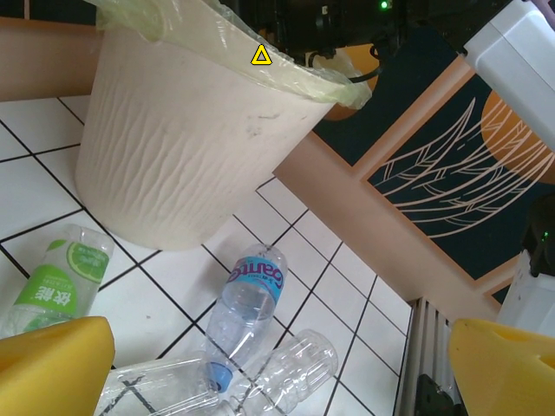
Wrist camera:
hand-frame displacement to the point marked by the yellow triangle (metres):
left 0.01, up 0.06, forward 0.22
